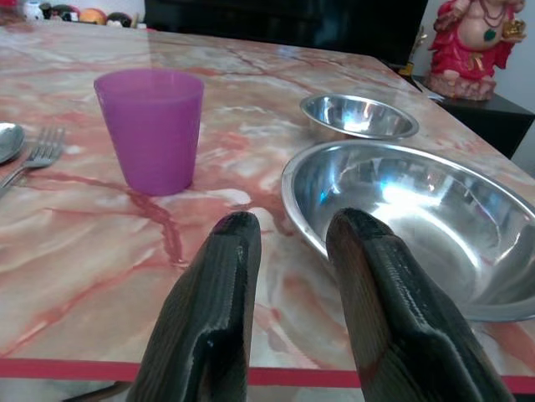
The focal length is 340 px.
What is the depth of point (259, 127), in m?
0.399
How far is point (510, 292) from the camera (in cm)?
19.1
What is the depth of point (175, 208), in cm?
26.0
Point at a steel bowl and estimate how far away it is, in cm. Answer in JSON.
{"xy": [338, 116], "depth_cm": 38.5}
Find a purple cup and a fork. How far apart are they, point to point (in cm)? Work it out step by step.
Purple cup: pixel (160, 129), depth ≈ 22.7 cm
Fork: pixel (45, 152), depth ≈ 30.1 cm
Difference across the image ≈ 12.8 cm
Depth difference = 30.1 - 22.7 = 7.4 cm
Distance = √(difference across the image² + depth difference²) = √(12.8² + 7.4²) = 14.8 cm
